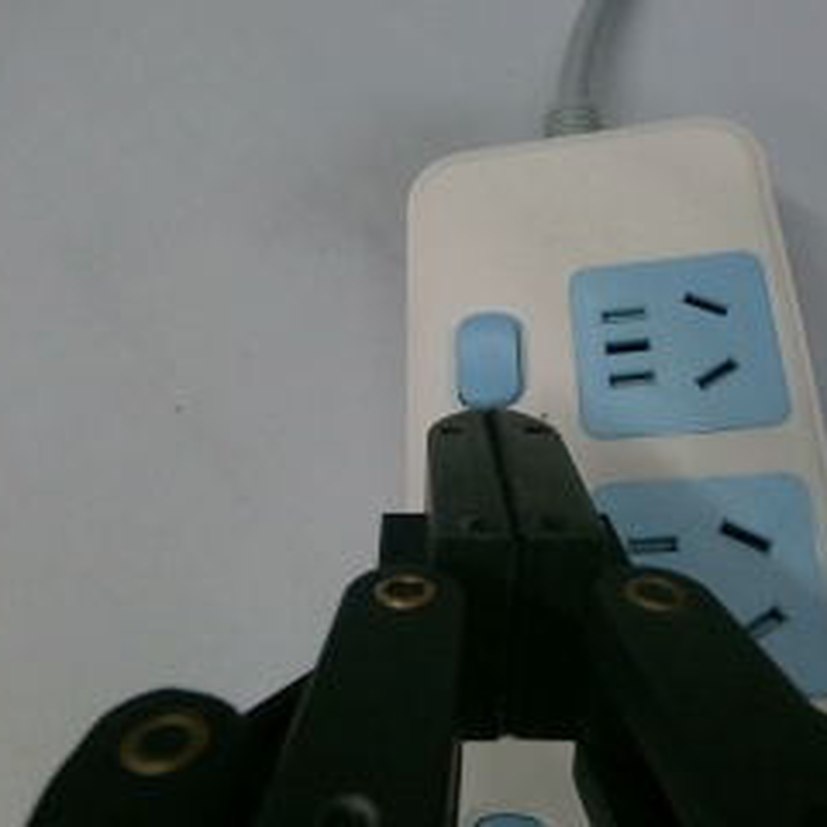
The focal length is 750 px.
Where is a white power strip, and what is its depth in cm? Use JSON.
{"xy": [728, 191], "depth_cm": 14.0}
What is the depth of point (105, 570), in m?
0.17
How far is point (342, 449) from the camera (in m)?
0.17
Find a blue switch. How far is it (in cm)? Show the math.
Position in the image: (491, 363)
Endpoints: (456, 361), (518, 361)
Size in the image = 518 - 456 = 62 px
True size ≈ 1.1 cm
Distance = focal length * true size / size in the image = 750 * 1.1 / 62 = 13.3 cm
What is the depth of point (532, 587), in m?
0.07
